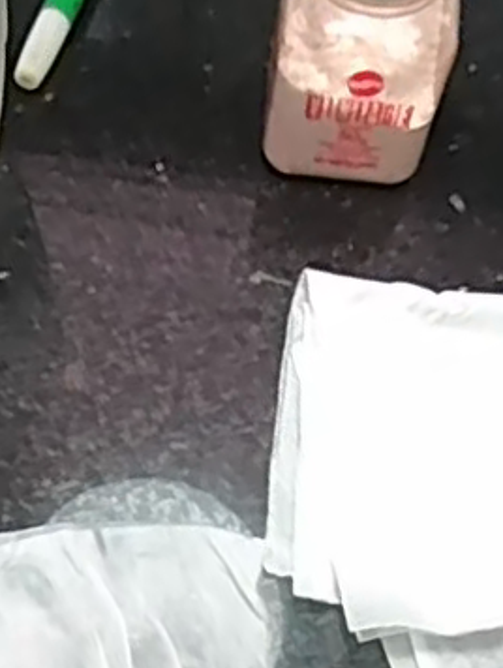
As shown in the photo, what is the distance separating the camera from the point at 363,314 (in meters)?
0.254

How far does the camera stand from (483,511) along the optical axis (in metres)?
0.241

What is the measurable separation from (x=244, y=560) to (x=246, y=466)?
23 millimetres

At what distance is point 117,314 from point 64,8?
0.095 meters

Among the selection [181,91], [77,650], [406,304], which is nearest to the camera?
[77,650]

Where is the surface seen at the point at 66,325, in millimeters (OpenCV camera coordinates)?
(-45, -2, 261)

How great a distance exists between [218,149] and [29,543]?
0.394 feet

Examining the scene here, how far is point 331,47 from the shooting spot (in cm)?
27.8

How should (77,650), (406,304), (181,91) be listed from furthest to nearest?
1. (181,91)
2. (406,304)
3. (77,650)

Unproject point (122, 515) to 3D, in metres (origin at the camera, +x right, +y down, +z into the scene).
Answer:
(-0.029, 0.040, 0.237)

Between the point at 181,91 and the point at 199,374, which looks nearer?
the point at 199,374

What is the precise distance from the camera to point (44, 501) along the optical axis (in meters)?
0.236

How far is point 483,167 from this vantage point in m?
0.298

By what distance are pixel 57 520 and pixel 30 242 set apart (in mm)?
75

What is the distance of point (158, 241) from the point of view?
276mm

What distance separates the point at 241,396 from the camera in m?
0.255

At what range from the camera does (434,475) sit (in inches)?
9.53

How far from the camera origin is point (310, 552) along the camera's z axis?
0.229 meters

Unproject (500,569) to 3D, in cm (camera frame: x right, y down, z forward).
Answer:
(5.4, 5.1, 23.2)

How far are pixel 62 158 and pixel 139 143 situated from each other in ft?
0.069

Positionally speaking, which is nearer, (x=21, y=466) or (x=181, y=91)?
(x=21, y=466)

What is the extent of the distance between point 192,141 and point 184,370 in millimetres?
70
